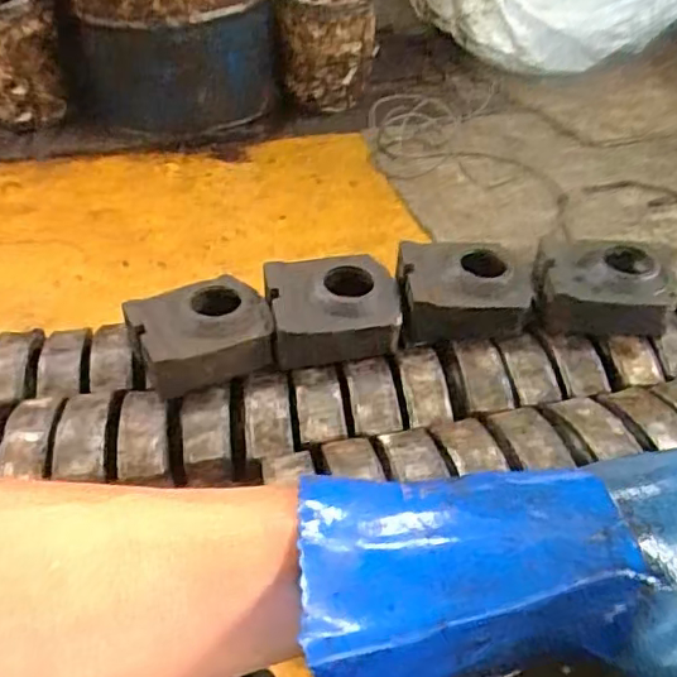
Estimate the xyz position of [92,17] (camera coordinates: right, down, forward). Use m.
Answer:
(-0.704, -0.921, 2.011)

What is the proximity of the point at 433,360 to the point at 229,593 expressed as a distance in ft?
2.554

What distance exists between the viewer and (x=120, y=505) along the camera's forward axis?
266 millimetres

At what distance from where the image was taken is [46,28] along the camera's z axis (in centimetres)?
202.0

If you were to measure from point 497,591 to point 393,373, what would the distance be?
30.88 inches

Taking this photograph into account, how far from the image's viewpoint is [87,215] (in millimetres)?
1762

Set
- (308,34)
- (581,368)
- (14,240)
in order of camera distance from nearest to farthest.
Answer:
(581,368), (14,240), (308,34)

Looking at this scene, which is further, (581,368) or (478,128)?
(478,128)

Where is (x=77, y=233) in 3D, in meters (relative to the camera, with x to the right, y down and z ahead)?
(-0.646, -0.261, 1.740)

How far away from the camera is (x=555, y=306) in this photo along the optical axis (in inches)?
40.35

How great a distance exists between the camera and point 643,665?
236mm

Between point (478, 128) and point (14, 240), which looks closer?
point (14, 240)

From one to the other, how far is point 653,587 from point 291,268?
0.898 meters

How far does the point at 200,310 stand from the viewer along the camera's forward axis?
1.017 metres

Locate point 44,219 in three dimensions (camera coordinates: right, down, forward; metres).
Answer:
(-0.749, -0.305, 1.791)

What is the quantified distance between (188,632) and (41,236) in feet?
5.376

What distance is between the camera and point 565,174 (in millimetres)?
1895

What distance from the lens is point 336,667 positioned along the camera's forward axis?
0.224 meters

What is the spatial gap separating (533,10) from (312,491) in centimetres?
250.9

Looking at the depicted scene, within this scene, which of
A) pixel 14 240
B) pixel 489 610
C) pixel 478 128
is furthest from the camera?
pixel 478 128

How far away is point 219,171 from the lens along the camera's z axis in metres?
1.999

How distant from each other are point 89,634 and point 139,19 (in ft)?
6.666

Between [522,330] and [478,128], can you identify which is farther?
[478,128]
